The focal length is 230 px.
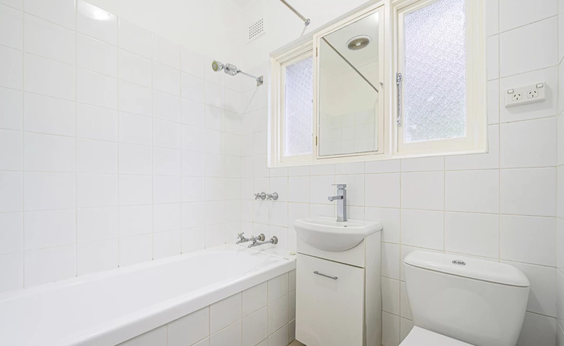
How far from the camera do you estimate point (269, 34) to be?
2.06 metres

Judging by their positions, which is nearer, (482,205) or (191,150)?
(482,205)

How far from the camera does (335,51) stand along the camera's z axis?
1.72 metres

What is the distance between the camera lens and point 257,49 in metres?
2.17

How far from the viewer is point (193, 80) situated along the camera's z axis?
1.92m

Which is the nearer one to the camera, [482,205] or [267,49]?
[482,205]

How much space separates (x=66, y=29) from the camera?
1.33 m

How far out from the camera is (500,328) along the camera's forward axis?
2.82ft

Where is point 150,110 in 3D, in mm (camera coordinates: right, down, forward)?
(-943, -447, 1664)

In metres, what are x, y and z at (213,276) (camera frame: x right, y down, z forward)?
(-0.53, 0.79, 1.79)

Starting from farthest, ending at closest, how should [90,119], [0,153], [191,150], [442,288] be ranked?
1. [191,150]
2. [90,119]
3. [0,153]
4. [442,288]

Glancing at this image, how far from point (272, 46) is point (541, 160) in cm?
190

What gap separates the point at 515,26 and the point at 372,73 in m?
0.66

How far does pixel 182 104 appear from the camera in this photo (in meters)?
1.84

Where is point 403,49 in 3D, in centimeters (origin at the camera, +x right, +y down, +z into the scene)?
(76, -76, 144)

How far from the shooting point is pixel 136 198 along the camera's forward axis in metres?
1.58

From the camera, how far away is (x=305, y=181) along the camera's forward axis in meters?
1.75

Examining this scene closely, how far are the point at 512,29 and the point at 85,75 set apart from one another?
2.23 metres

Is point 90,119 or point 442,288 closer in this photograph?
point 442,288

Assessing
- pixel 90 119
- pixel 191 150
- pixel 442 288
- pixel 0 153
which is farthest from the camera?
pixel 191 150

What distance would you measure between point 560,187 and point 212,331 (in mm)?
1599

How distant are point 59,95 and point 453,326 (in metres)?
2.24

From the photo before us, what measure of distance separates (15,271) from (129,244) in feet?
1.63
